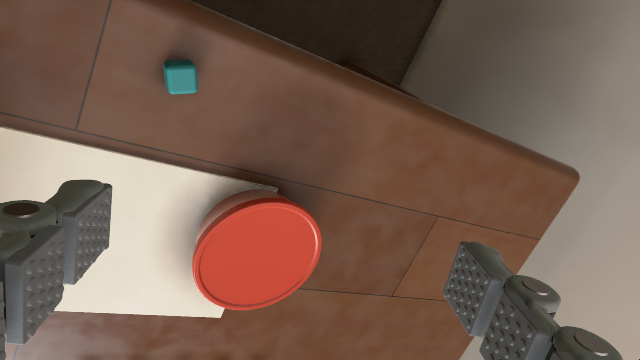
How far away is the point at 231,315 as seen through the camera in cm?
52.5

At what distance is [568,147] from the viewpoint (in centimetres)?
89.4

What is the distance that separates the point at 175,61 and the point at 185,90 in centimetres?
2.5

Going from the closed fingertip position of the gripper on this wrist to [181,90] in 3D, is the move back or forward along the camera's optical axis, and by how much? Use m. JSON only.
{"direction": "forward", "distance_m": 0.206}

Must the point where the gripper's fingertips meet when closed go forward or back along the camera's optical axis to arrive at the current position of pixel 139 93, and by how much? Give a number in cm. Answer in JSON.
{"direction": "forward", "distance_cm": 21.7}

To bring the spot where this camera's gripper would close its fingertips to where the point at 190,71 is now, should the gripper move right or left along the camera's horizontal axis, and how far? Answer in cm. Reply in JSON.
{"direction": "left", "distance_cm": 9.4}

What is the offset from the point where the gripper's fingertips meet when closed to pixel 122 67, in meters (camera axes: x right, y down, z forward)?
(-0.149, -0.112, 0.203)

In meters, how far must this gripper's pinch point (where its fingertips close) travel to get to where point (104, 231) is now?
0.059

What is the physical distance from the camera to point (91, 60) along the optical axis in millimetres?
339

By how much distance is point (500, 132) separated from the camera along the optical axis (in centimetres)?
103.5

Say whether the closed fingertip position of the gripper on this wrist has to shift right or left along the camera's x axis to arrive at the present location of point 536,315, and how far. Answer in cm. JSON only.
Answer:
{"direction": "right", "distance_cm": 6.7}

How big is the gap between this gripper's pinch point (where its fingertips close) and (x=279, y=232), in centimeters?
29.0

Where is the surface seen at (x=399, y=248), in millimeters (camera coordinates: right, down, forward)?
(109, 94, 595)

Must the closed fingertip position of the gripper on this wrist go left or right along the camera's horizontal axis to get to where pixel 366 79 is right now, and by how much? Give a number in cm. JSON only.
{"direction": "right", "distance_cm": 6.0}

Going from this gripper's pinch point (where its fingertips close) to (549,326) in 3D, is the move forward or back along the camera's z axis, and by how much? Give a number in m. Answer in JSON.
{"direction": "back", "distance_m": 0.037}

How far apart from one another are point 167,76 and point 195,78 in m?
0.022

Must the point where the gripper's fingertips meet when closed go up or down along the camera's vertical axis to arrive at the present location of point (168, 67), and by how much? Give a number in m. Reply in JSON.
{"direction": "up", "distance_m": 0.110}

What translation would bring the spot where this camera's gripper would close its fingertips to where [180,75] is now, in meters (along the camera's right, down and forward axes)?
(-0.102, -0.105, 0.201)

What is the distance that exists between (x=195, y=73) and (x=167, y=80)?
23mm

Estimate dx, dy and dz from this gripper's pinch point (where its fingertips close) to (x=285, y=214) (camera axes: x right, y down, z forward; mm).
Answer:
(-24, 13, 279)
